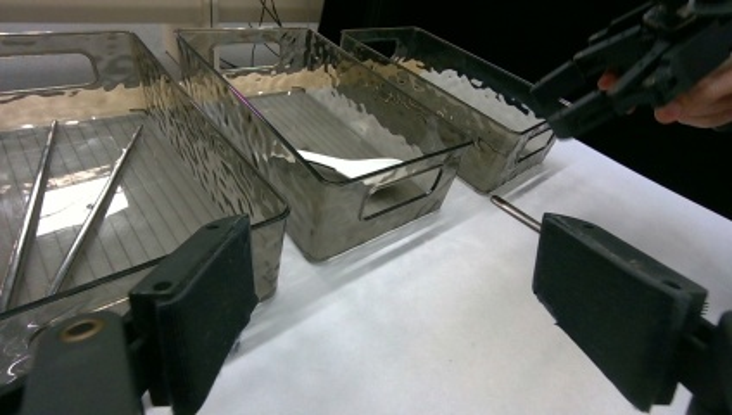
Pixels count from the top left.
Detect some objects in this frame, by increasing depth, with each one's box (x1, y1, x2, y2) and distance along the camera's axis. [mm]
- silver metal chopstick: [0, 119, 57, 313], 225 mm
- silver metal chopstick: [47, 124, 143, 296], 280 mm
- gray transparent plastic bin: [0, 31, 290, 386], 312 mm
- white plastic spoon: [299, 150, 402, 178], 349 mm
- silver metal chopstick: [490, 195, 540, 232], 381 mm
- gray transparent plastic bin: [178, 28, 470, 261], 459 mm
- gray transparent plastic bin: [340, 28, 554, 194], 511 mm

